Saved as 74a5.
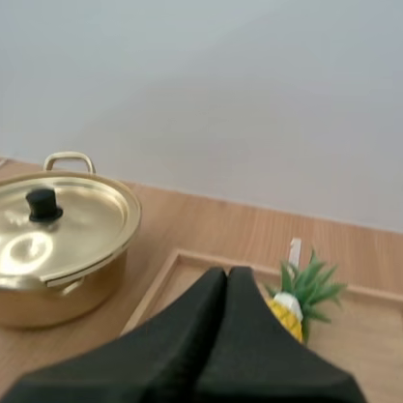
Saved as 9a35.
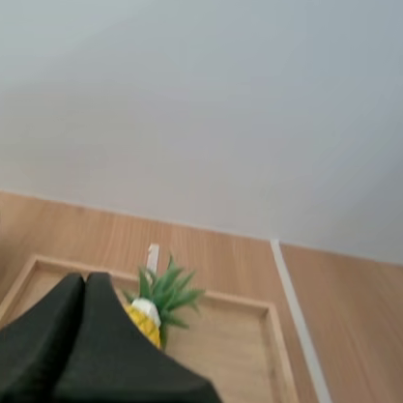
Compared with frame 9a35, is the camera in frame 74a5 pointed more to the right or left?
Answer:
left
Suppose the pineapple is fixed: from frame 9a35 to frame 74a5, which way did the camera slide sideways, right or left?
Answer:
left
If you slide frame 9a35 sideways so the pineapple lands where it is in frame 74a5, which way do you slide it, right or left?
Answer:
right
